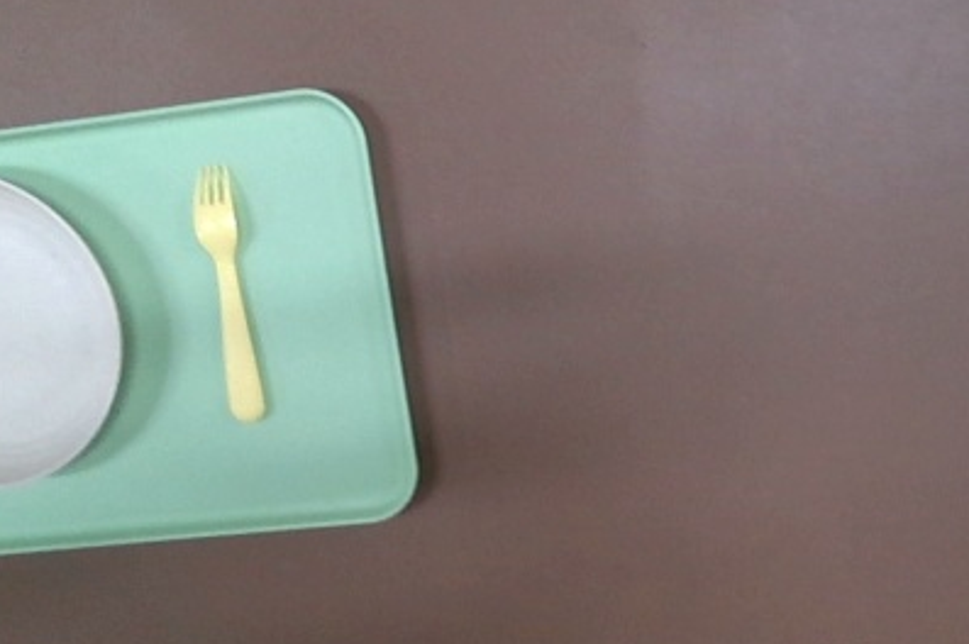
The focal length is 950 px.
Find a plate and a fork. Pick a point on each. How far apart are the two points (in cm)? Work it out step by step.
Plate: pixel (25, 303), depth ≈ 58.2 cm
Fork: pixel (216, 223), depth ≈ 56.5 cm
Offset across the image ≈ 13.5 cm
Depth offset = 58.2 - 56.5 = 1.7 cm
Distance = sqrt(offset across the image^2 + depth offset^2) = sqrt(13.5^2 + 1.7^2) = 13.6 cm
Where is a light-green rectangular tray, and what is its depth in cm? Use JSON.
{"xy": [172, 469], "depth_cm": 59.8}
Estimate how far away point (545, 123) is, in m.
0.55
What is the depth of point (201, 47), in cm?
55.5
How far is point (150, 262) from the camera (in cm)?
57.7
